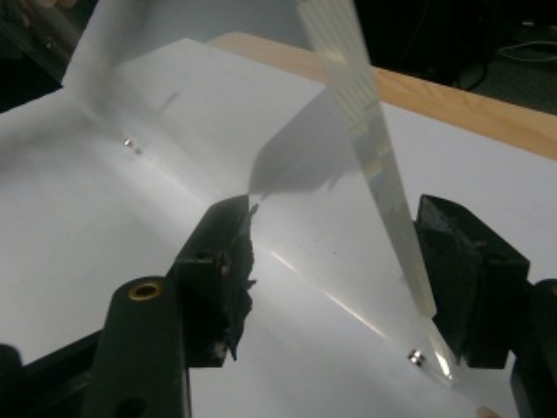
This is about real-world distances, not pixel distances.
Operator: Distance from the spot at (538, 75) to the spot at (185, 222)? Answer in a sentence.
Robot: I get 177.4 cm.
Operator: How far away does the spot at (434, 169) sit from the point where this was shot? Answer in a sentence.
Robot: I'd estimate 27.1 cm.
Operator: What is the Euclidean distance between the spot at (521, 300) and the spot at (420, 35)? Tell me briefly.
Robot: Roughly 171.5 cm in a straight line.
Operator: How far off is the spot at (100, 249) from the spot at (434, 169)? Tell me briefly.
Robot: Somewhere around 24.8 cm.
